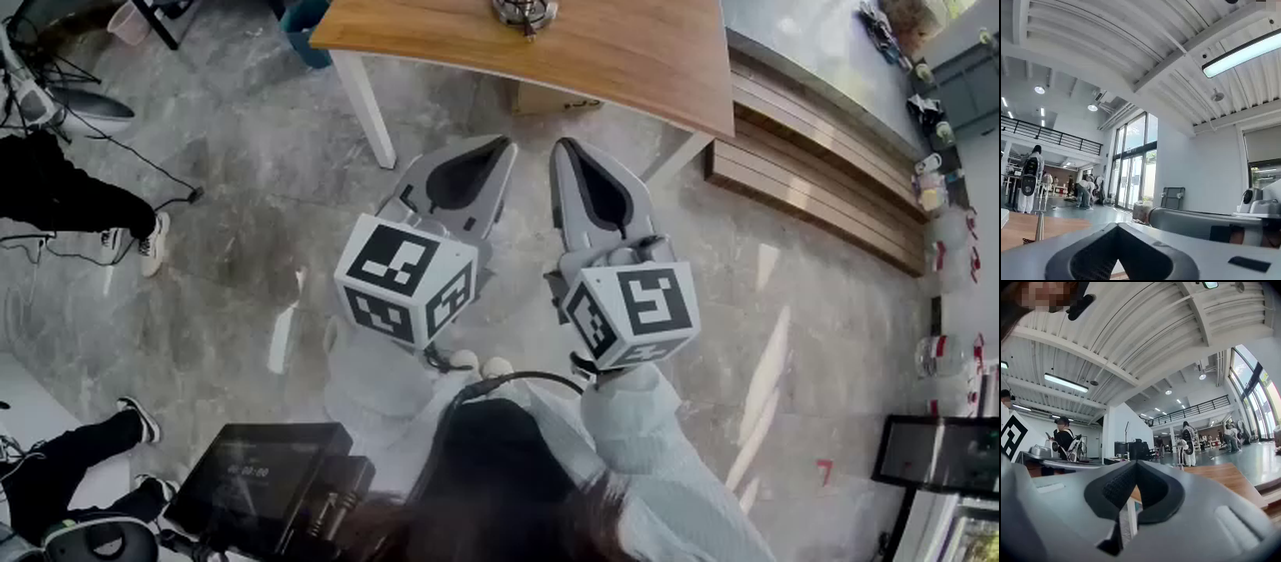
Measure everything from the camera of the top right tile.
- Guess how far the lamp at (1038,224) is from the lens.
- 0.40 meters
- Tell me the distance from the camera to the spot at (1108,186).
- 6.27 meters
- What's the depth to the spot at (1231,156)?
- 2.61 meters
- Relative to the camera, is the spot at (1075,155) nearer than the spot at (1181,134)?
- No
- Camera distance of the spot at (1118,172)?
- 6.24 meters
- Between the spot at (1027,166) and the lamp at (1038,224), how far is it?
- 2.47 meters
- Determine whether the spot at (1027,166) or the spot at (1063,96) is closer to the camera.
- The spot at (1027,166)
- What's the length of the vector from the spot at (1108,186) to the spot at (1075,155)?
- 2.58 meters
